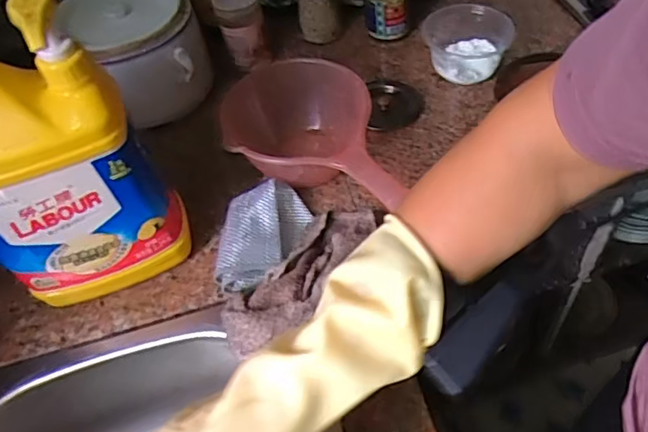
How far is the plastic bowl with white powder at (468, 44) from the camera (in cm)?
72.8
